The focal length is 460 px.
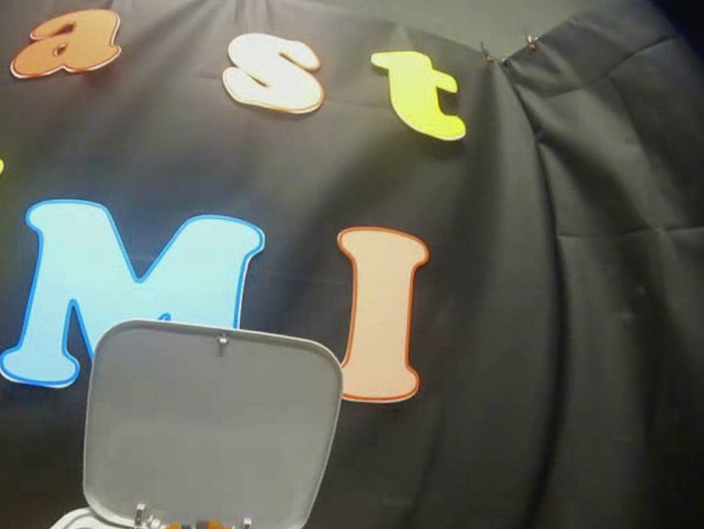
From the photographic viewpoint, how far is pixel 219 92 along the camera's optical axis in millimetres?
678

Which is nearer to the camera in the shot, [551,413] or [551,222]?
[551,413]

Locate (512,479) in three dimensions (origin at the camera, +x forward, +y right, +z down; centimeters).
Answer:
(65.8, 31.2, 38.5)

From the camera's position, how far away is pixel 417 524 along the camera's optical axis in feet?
1.939

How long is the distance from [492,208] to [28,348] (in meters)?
0.798

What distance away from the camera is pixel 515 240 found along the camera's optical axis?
785mm

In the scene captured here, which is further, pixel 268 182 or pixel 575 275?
pixel 575 275

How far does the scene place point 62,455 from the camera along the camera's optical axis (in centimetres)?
42.8

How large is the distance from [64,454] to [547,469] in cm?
78.2

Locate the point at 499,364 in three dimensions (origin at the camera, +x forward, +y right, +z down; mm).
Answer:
(704, 258, 172)

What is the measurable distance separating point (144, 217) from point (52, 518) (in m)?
0.500

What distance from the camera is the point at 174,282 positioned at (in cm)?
54.1

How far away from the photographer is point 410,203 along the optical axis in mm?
739

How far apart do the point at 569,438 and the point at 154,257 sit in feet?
2.464

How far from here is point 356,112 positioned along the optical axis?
76.5 cm

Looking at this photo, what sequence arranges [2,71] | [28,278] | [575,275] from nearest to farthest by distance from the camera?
[28,278], [2,71], [575,275]

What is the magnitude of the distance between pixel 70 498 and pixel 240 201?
1.747 feet

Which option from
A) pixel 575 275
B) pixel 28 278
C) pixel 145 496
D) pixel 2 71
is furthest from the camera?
pixel 575 275

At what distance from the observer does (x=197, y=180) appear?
60.9cm

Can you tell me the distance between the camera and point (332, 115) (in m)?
0.744

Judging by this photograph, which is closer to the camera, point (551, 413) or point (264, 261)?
point (264, 261)

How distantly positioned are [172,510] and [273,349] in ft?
0.544

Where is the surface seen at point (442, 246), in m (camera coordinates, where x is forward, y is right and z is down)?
(0.739, 0.154, -0.037)
